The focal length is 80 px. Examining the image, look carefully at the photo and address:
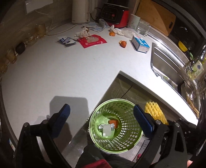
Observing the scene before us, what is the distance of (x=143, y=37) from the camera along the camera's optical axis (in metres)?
0.47

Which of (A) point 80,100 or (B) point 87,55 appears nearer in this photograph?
(A) point 80,100

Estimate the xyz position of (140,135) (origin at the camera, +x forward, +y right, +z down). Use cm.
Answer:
(29.3, 18.9, 24.9)

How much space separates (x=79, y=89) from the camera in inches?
8.25

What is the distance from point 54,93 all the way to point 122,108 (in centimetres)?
37.0

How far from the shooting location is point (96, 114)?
0.38m

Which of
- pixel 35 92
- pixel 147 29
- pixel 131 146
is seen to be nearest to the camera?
pixel 35 92

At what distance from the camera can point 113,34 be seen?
15.24 inches

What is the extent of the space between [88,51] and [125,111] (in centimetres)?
39.2

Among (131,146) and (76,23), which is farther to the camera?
(76,23)

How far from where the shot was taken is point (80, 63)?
25.5 centimetres

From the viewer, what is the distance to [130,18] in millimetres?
432

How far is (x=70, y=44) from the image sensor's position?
0.31 meters

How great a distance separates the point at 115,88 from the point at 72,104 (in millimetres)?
230

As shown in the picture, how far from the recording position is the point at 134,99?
0.36 meters

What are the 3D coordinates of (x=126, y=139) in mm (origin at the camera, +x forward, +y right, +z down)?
(358, 143, 315)

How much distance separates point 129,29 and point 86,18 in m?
0.32
